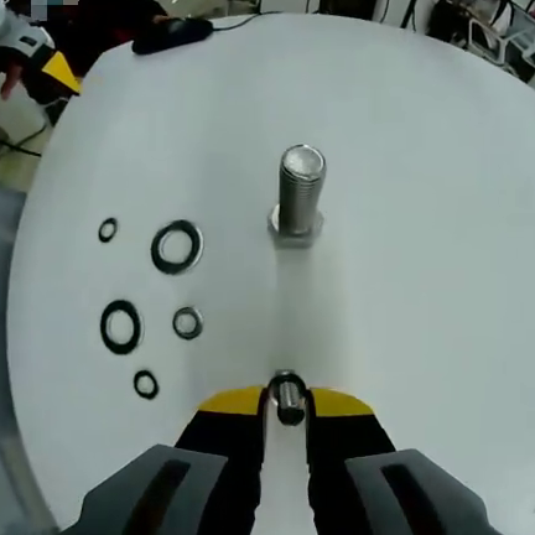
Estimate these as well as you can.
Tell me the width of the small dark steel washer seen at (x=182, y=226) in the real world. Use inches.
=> ~1.4 in
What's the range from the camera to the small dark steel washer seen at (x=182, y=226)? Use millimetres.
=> ~158 mm
